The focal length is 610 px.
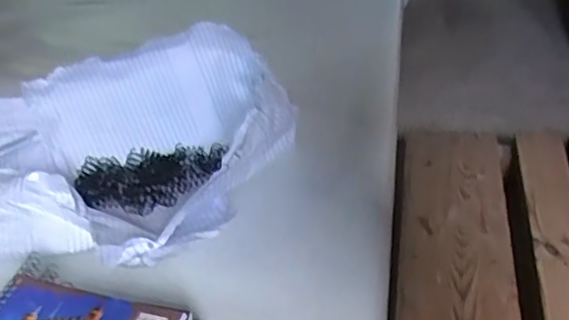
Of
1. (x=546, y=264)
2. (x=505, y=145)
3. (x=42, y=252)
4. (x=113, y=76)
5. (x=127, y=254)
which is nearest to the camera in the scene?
(x=127, y=254)

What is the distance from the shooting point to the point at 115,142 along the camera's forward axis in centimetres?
65.7

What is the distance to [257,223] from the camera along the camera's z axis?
1.834ft

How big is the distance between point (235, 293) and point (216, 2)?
3.868ft

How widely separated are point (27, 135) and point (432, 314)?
910 mm

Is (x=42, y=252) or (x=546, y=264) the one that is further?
(x=546, y=264)

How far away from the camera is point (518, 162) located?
1625 mm

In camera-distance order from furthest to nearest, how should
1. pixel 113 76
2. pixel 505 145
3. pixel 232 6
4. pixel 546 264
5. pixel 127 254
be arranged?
1. pixel 505 145
2. pixel 232 6
3. pixel 546 264
4. pixel 113 76
5. pixel 127 254

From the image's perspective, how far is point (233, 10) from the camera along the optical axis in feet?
5.156

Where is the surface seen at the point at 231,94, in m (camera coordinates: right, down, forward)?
(-0.061, -0.074, 0.692)

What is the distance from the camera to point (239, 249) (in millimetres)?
537

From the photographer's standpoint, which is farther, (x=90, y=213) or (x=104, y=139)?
(x=104, y=139)

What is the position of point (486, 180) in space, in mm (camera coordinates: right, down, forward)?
(518, 52, 1565)

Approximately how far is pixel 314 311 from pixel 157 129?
290 mm

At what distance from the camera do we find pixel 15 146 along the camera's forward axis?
632mm

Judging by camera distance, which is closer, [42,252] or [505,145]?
[42,252]

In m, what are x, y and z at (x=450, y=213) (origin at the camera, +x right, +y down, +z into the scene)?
(0.397, 0.128, 1.453)

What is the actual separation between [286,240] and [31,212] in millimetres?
228

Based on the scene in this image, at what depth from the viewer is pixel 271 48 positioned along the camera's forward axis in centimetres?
162.2

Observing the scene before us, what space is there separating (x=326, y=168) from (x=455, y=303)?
0.761 m

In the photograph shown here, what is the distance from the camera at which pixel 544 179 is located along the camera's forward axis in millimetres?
1552

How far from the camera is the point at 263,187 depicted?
0.592 metres

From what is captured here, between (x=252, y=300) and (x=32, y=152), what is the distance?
30.1cm
